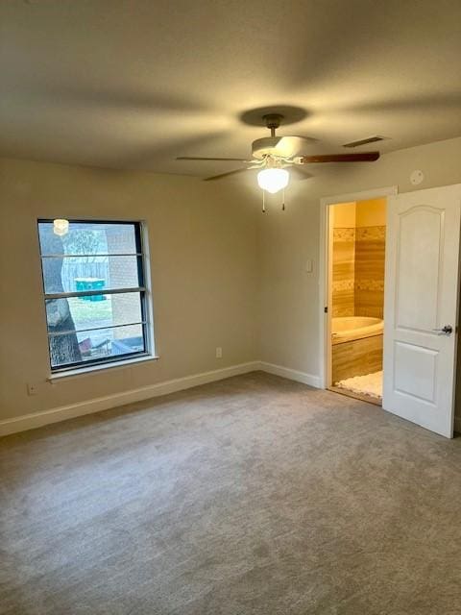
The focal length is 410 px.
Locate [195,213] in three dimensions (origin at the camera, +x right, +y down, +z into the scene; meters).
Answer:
(-0.40, -1.06, 4.68)

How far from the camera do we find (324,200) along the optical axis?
14.3 feet

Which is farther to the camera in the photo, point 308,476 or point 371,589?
point 308,476

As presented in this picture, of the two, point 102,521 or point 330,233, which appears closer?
point 102,521

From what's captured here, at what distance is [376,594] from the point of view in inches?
74.0

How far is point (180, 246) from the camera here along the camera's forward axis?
4590 millimetres

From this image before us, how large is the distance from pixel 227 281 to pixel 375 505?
3.09 metres

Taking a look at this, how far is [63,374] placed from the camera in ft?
13.0

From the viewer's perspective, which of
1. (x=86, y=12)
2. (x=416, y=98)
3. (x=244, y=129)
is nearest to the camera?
(x=86, y=12)

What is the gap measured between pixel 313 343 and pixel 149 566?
306cm

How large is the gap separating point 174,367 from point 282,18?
374 centimetres

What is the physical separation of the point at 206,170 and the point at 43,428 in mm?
2937

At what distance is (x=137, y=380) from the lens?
4.42 meters

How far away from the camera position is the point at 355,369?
16.4 feet

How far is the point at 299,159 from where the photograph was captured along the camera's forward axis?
2672 millimetres

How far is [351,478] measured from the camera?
111 inches

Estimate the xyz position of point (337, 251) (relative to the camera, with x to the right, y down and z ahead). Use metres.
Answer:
(1.56, -0.82, 6.03)

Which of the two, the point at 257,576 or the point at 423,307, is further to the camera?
the point at 423,307

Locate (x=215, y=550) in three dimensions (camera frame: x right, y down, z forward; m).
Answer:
(-0.08, 1.28, 2.18)

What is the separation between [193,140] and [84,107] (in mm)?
933

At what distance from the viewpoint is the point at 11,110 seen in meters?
2.33

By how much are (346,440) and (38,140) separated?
10.8ft

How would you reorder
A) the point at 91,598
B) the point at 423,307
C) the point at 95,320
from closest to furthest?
the point at 91,598 → the point at 423,307 → the point at 95,320
